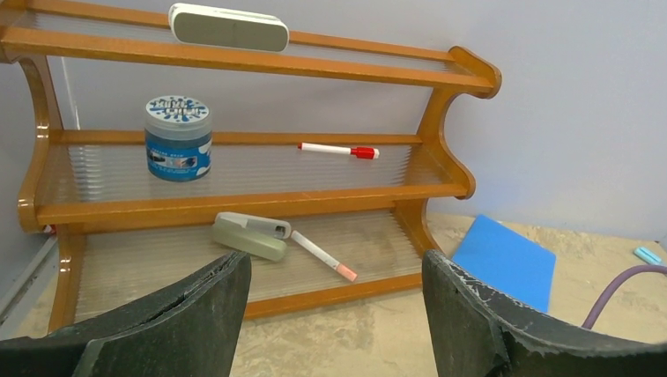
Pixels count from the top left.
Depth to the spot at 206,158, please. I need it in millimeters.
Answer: 416 mm
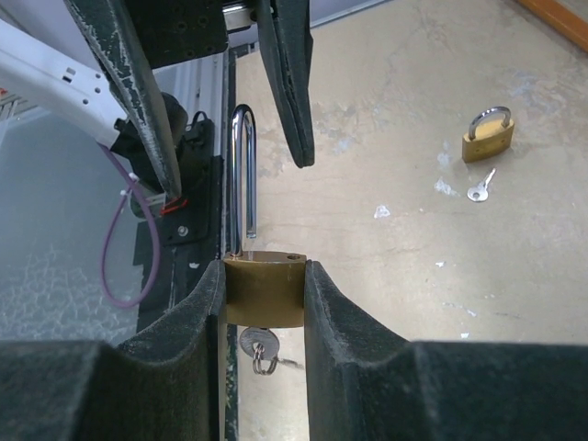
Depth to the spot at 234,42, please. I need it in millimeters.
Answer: 696 mm
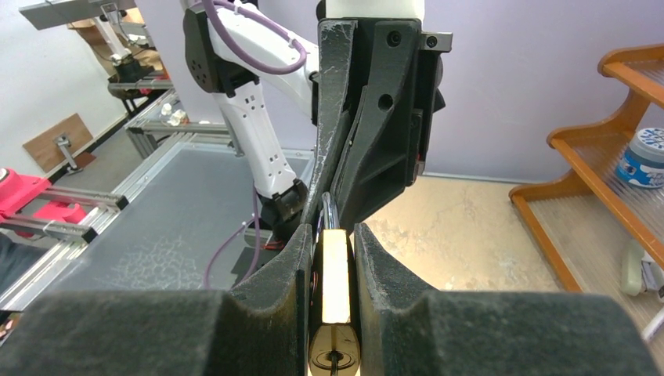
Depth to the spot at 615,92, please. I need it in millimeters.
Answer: 636 mm
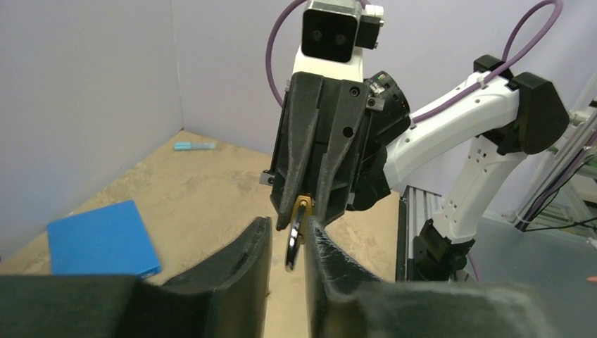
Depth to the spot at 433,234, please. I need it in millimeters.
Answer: 567 mm
